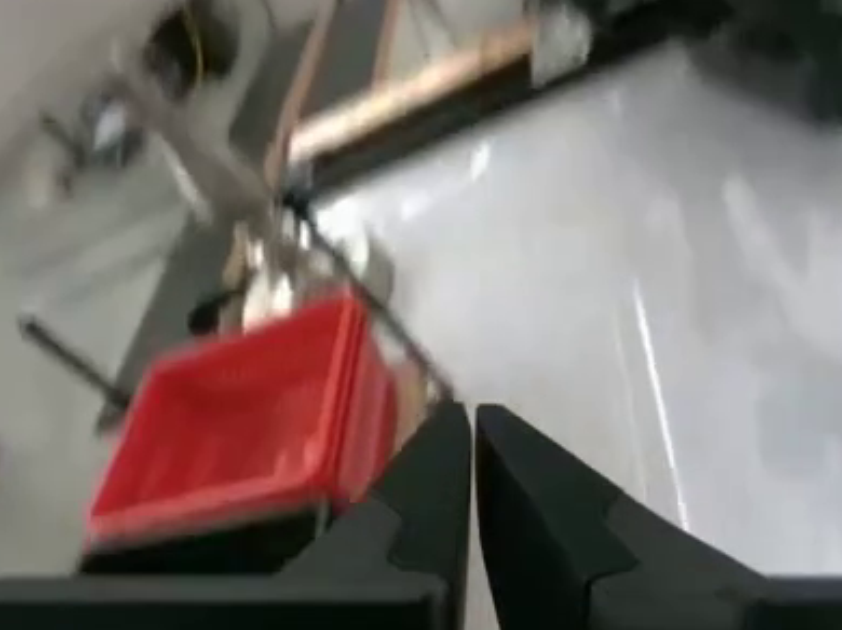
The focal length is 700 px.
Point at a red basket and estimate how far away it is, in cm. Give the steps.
Pixel: (260, 430)
Edge pixels: (123, 437), (393, 392)
Apparent size = sqrt((393 - 123)**2 + (437 - 392)**2) = 274 px
Real size ~ 15.7 cm
Distance from the camera = focal length * real size / apparent size = 700 * 15.7 / 274 = 40.1 cm
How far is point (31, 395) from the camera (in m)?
2.74
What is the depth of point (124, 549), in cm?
33.6
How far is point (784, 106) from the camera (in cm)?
44.9
